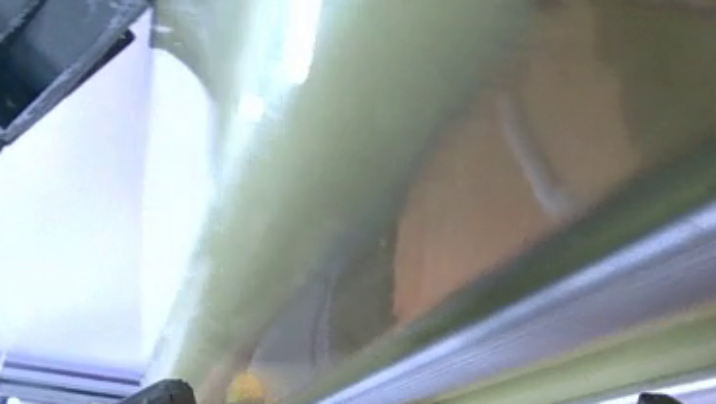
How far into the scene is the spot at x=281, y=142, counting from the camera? About 8 centimetres.
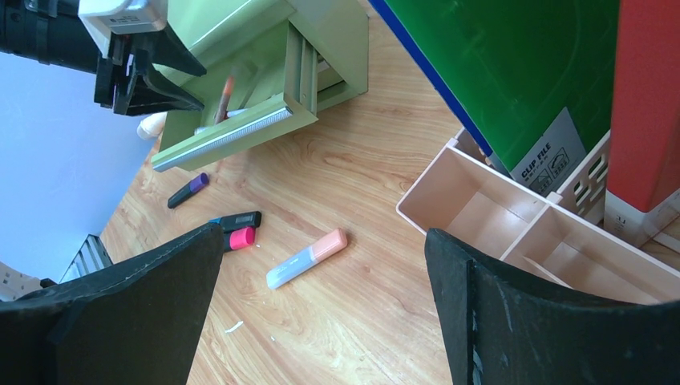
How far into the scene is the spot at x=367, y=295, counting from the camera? About 35 centimetres.
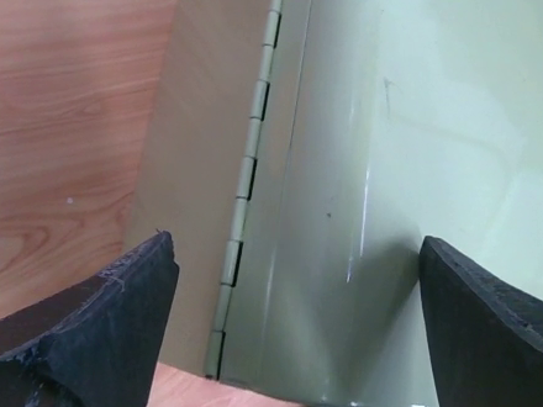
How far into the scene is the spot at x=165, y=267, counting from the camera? About 14 centimetres.
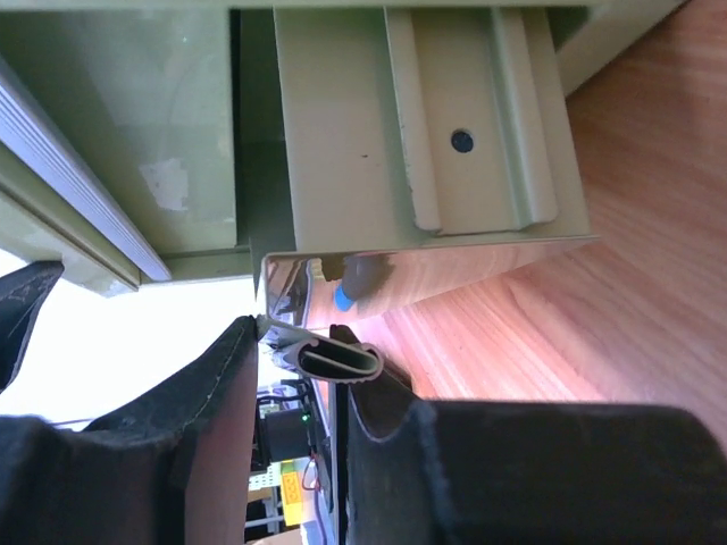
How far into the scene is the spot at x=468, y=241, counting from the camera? About 8 centimetres.
